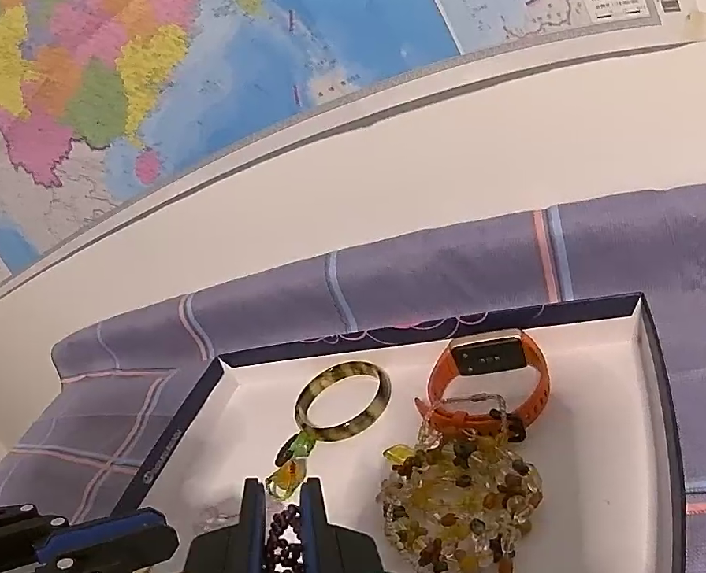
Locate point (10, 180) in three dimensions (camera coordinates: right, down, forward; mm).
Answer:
(-395, -146, 463)

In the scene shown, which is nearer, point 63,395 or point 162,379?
point 162,379

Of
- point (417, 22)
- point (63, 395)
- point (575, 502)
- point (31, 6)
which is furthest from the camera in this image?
point (63, 395)

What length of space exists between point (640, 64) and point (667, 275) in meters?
0.136

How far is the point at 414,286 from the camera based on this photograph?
360mm

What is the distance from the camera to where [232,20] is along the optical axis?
0.992 feet

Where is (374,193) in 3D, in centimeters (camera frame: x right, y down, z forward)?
(1.7, -7.0, 35.8)

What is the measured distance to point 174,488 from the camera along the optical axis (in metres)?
0.289

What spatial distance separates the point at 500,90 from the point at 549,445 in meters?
0.214

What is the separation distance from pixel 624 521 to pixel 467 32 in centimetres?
27.6

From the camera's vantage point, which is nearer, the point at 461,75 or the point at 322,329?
the point at 461,75

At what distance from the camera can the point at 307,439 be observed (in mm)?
273

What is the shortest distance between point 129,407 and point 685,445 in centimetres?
44.0

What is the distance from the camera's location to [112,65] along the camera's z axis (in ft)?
1.130

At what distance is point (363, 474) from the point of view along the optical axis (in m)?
0.244

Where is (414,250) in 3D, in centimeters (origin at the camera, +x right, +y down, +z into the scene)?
(4.5, -2.7, 35.6)

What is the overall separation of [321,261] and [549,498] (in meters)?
0.261

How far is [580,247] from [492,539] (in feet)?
0.666

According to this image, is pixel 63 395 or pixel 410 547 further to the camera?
pixel 63 395

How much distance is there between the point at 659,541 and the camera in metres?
0.145

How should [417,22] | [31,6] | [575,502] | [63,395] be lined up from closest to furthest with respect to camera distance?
[575,502], [417,22], [31,6], [63,395]

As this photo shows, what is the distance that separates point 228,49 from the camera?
12.46 inches

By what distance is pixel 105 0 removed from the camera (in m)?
0.306
